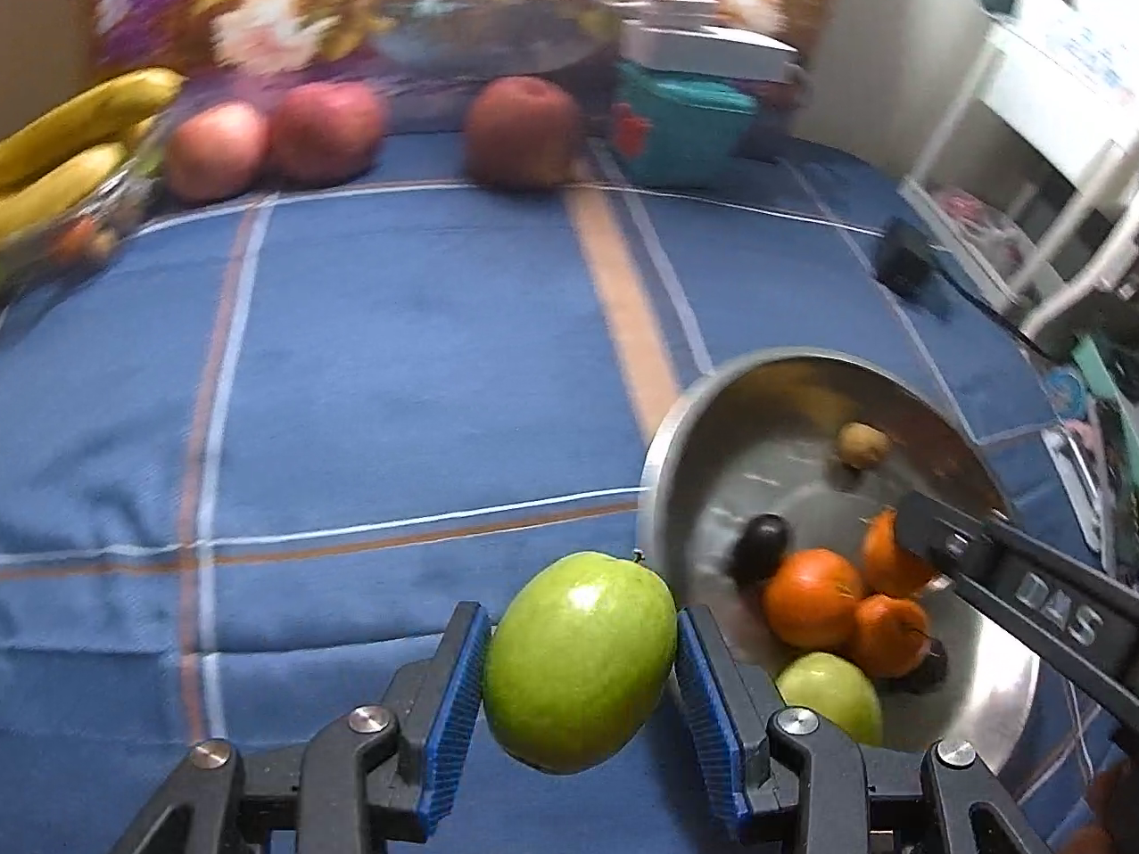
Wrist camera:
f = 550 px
Could you tell me the width of the round green apple at 583,646? Report lengths in millimeters. Roughly is fine.
35
please estimate depth for the teal plastic box at 678,127
Report lengths in millimeters. Roughly is fine.
309
Report the depth value at the wide stainless-steel bowl at 746,441. Report lengths in millimeters. Roughly is fine.
245
